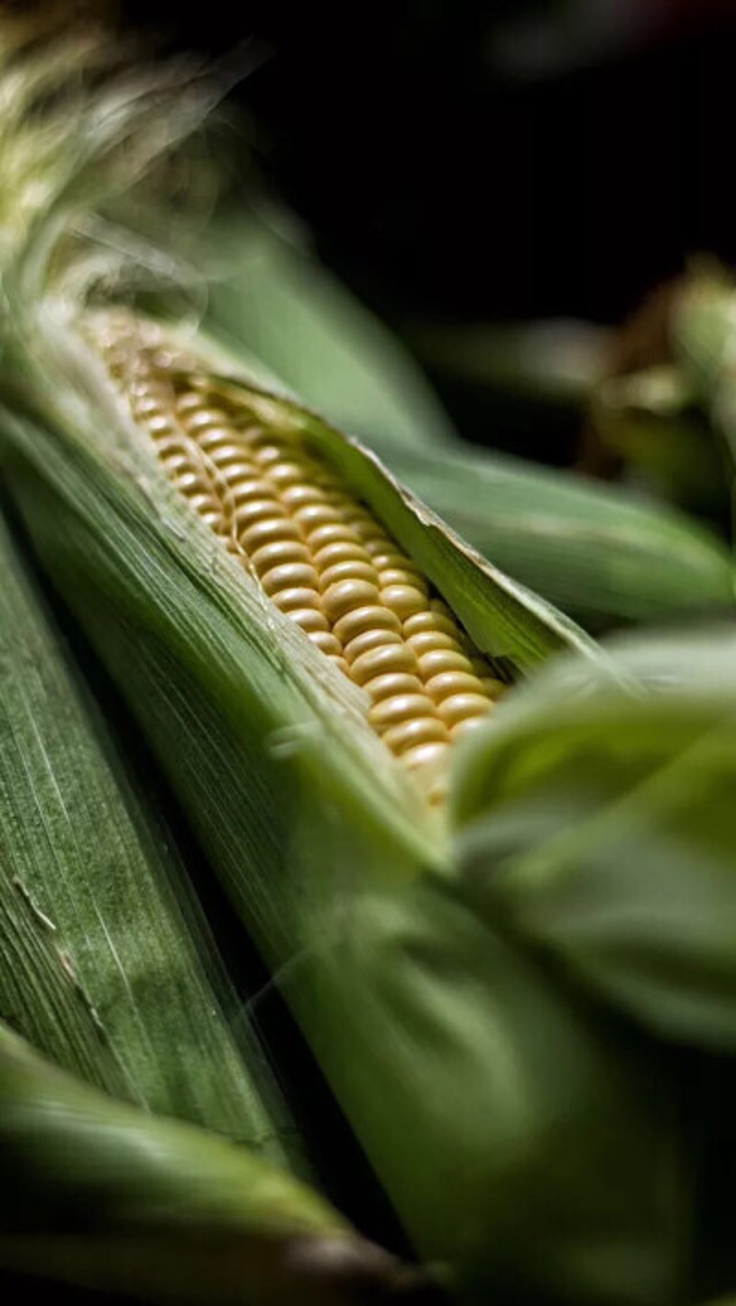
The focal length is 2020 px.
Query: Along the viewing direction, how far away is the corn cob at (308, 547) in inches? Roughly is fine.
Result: approx. 13 inches
